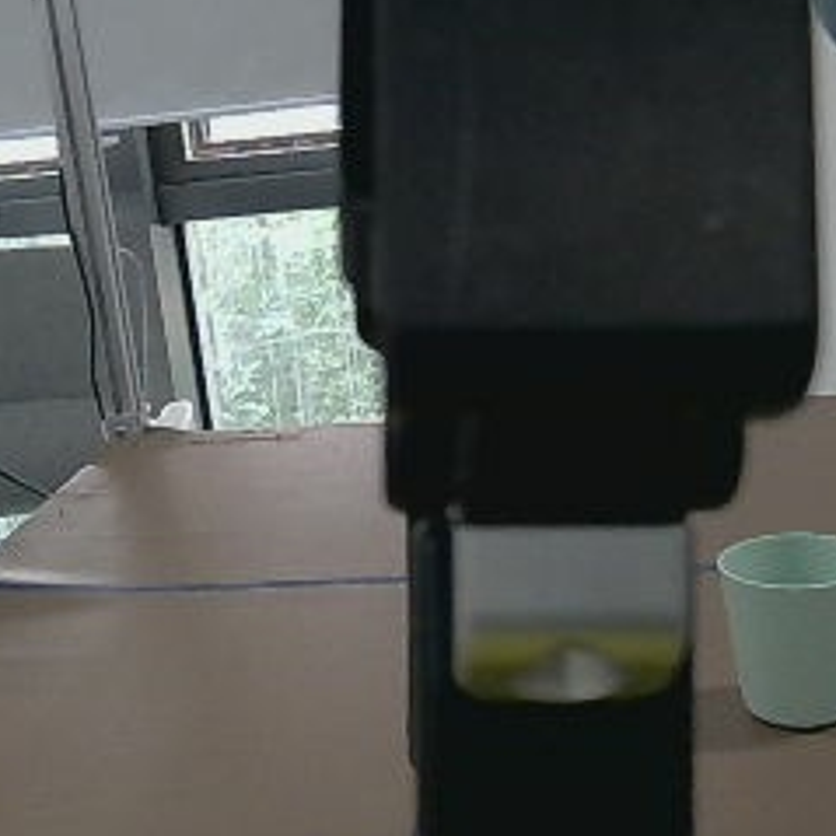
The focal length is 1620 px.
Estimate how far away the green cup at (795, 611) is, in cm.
86.8
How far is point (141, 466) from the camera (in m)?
1.41
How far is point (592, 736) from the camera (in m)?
0.13
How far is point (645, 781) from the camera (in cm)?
13.0
